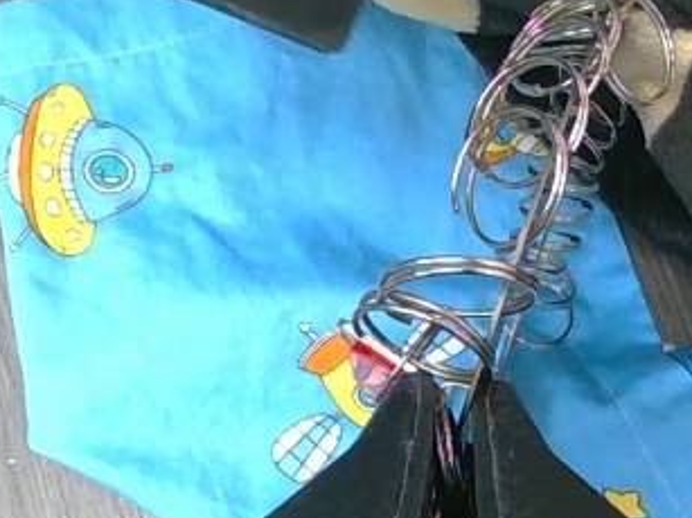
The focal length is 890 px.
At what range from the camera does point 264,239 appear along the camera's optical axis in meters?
0.281

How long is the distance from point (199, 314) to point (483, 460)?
0.565ft

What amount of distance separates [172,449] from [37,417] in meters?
0.041

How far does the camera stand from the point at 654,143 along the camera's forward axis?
0.641 feet

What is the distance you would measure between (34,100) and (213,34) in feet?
0.195

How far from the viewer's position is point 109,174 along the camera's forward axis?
289mm

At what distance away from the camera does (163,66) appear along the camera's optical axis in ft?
0.983

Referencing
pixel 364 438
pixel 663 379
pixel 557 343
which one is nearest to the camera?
pixel 364 438

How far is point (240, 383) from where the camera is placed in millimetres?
258

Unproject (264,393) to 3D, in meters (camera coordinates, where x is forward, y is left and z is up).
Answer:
(0.257, 0.022, -0.038)

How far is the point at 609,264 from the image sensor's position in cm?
27.0

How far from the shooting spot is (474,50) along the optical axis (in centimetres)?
28.4

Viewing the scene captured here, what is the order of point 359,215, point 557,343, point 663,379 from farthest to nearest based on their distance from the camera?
1. point 359,215
2. point 557,343
3. point 663,379

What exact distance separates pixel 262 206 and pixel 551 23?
0.124 metres

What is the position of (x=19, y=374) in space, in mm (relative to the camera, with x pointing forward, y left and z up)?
(287, 100, -36)

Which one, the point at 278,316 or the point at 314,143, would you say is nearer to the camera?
the point at 278,316

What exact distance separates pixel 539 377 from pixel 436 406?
0.126 metres

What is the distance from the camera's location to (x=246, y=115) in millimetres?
296

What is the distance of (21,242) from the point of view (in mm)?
283

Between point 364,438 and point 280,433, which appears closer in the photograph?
point 364,438

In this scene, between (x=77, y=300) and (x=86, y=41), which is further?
(x=86, y=41)

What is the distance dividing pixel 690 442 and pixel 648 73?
0.098 m

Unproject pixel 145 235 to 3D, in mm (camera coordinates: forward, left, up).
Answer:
(282, 60, 7)
